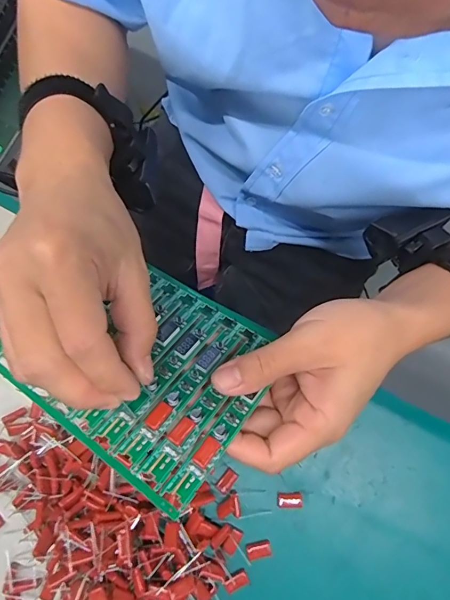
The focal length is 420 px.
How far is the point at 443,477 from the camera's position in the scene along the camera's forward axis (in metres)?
0.292

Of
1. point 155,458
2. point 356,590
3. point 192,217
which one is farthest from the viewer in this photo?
point 192,217

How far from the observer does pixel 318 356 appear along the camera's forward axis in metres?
0.236

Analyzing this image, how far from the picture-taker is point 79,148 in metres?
0.249

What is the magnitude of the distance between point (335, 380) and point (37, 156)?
220mm

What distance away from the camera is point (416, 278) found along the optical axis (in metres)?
0.304

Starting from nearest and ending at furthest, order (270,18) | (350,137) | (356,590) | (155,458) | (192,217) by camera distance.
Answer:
1. (155,458)
2. (270,18)
3. (356,590)
4. (350,137)
5. (192,217)

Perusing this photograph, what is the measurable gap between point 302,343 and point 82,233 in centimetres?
13.2

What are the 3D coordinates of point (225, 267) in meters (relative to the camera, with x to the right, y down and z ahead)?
(0.001, -0.045, 0.568)

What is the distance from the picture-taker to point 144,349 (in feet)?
0.760

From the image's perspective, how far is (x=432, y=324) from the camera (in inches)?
10.62

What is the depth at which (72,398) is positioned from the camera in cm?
20.1

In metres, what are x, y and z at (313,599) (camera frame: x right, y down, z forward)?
(0.058, 0.196, 0.272)

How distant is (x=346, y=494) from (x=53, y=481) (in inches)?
7.65

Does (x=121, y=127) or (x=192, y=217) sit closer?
(x=121, y=127)

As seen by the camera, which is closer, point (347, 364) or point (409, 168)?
point (347, 364)

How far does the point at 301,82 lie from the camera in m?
0.290

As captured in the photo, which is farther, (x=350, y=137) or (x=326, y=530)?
(x=350, y=137)

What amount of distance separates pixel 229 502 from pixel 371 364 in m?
0.130

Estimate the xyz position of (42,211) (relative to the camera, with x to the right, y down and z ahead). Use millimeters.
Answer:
(-89, -43, 203)

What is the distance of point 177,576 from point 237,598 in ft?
0.151

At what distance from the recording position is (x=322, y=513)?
0.284 m

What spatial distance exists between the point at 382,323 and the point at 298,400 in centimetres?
6.7
